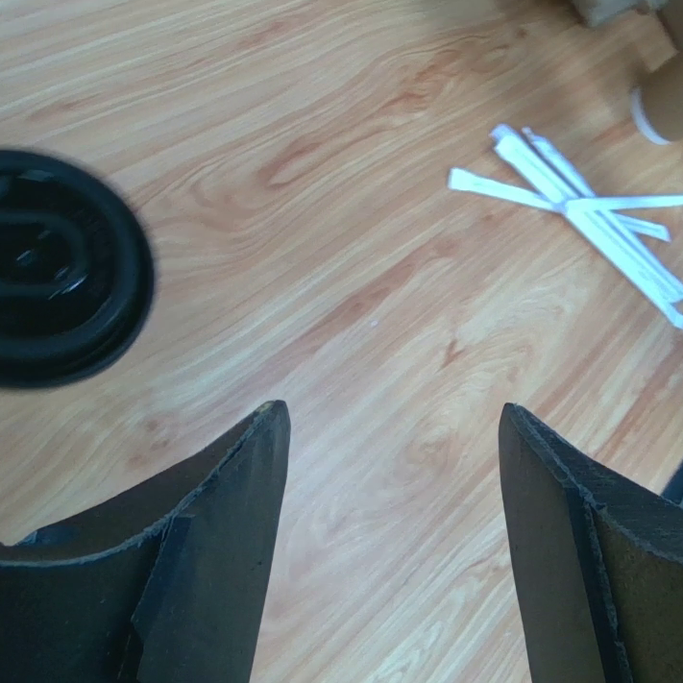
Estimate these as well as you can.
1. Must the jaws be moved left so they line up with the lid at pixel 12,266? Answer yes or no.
yes
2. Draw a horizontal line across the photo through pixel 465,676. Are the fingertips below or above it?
above
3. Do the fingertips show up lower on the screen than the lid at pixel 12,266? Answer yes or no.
yes
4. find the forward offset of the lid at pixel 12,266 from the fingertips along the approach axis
7.2 centimeters
